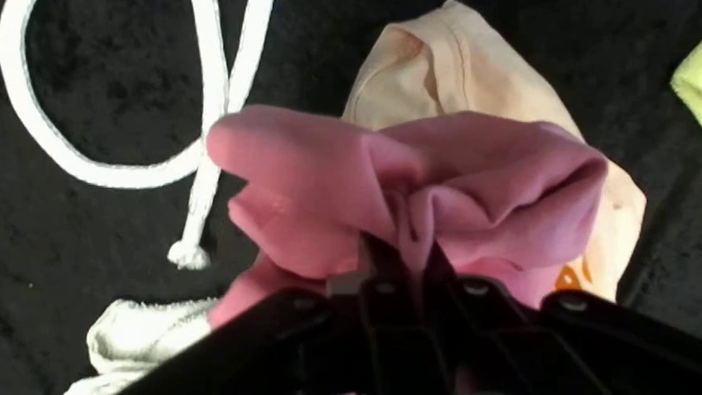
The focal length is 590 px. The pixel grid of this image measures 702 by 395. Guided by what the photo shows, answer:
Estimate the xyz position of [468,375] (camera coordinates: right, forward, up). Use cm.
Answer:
(2.3, 12.2, -3.6)

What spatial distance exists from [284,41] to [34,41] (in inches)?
5.59

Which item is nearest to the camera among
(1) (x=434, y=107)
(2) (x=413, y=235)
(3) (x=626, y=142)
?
(2) (x=413, y=235)

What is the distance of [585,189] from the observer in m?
0.17

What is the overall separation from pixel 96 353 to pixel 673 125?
378mm

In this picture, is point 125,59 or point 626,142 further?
point 626,142

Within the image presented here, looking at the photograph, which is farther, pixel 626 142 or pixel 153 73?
pixel 626 142

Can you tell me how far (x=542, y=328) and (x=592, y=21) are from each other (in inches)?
10.95

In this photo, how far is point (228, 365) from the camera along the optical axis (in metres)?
0.10

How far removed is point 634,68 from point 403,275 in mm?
273

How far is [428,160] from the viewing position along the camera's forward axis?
174 mm

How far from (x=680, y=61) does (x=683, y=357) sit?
0.29 m

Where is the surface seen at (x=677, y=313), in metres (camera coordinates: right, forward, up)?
(0.213, 0.412, -0.076)

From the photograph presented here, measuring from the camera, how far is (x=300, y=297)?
0.12m

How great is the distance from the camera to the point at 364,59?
33.5 centimetres

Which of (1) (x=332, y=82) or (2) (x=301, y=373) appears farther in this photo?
(1) (x=332, y=82)

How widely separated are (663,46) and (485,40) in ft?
0.35

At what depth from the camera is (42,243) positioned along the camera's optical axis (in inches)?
14.23

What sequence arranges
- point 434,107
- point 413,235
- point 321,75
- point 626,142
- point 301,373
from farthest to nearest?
point 626,142 > point 321,75 > point 434,107 > point 413,235 > point 301,373

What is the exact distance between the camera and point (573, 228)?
6.88 inches

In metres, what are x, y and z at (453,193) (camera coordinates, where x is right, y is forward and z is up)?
(0.027, 0.161, 0.001)

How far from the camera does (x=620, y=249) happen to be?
37.0 cm

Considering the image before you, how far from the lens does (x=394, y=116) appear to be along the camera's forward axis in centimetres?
31.1
